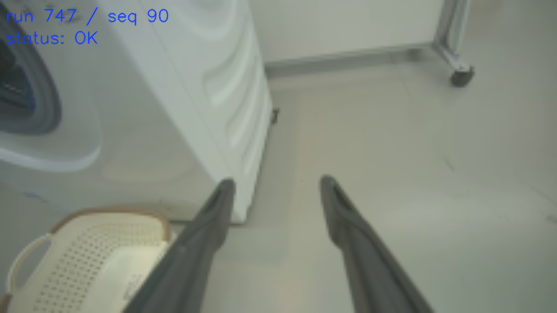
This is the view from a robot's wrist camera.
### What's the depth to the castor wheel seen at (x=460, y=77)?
~652 mm

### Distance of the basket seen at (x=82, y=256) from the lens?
~454 mm

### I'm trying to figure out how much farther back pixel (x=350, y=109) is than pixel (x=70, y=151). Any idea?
~324 mm

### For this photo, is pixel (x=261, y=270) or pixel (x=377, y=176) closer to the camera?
Pixel (x=261, y=270)

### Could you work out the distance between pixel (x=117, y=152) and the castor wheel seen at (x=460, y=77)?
~914 mm

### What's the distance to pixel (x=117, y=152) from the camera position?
~322 mm

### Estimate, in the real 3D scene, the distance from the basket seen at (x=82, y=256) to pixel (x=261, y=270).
~404 mm

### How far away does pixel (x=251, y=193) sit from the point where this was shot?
~513 mm

